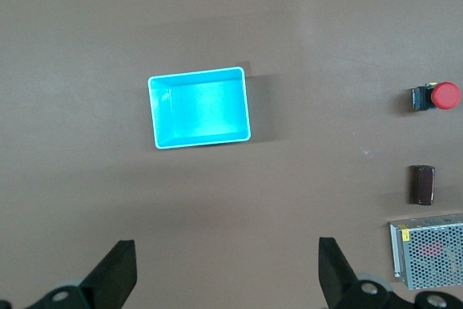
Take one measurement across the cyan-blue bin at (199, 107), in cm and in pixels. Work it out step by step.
Physical size ≈ 15.5 cm
Opposite edges: (152, 113), (247, 103)
Size in pixels = √((247 − 152)² + (113 − 103)²) = 96 px
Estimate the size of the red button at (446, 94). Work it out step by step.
Physical size ≈ 3.9 cm
Opposite edges: (440, 108), (452, 83)
Size in pixels = √((452 − 440)² + (108 − 83)²) = 28 px
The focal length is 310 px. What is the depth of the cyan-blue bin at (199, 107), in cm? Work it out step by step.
Depth = focal length × physical size / size in pixels = 310 × 15.5 / 96 = 50.1 cm
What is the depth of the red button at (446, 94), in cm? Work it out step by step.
Depth = focal length × physical size / size in pixels = 310 × 3.9 / 28 = 43.2 cm
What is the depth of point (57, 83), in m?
0.540
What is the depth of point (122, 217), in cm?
54.6
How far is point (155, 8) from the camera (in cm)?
52.3
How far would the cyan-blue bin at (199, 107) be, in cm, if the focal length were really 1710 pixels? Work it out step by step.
Depth = focal length × physical size / size in pixels = 1710 × 15.5 / 96 = 276.1 cm
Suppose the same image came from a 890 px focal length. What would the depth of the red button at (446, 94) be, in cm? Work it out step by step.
Depth = focal length × physical size / size in pixels = 890 × 3.9 / 28 = 124.0 cm
